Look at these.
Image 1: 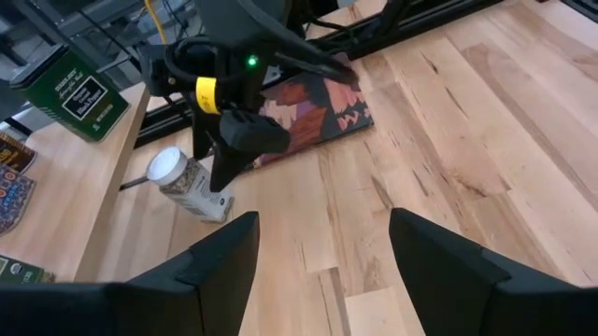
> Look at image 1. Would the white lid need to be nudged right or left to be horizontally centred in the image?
Right.
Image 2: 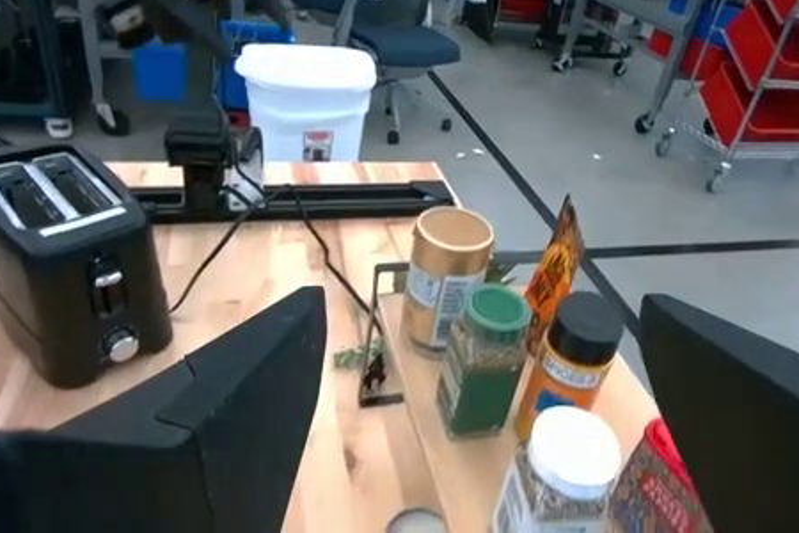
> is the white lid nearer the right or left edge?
Right.
